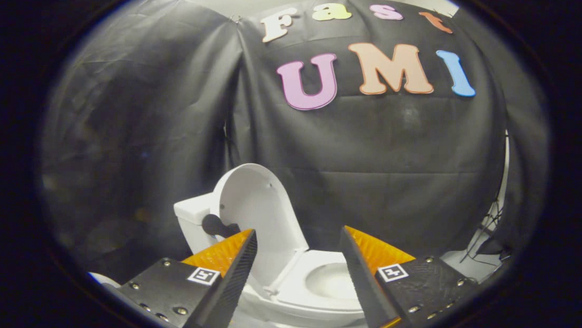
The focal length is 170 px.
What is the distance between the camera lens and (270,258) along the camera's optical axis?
47.3 cm

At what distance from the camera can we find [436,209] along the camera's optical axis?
569mm

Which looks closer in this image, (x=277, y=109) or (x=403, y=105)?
(x=403, y=105)

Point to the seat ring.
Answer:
(327, 281)

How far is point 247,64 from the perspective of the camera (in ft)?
2.937

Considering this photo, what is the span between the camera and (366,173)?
716mm

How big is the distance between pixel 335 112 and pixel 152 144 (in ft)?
2.636

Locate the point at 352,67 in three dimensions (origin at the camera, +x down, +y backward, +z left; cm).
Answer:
(-52.4, -65.8, -27.9)

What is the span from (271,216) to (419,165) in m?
0.656

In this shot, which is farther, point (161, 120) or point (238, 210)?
point (161, 120)

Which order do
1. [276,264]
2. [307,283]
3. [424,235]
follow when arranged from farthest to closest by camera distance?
[424,235] > [276,264] > [307,283]

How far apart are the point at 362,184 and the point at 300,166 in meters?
0.312

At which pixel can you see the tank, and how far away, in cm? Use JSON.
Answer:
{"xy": [192, 219], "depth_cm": 30.4}

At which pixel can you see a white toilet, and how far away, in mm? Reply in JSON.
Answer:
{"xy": [295, 285], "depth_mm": 403}

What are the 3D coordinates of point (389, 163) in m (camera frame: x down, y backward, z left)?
(-0.003, -0.667, -0.426)

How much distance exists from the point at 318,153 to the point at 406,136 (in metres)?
0.419

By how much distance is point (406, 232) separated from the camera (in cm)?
64.2

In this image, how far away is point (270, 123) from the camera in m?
0.903

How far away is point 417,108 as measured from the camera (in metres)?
0.576

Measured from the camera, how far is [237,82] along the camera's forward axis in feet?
2.842
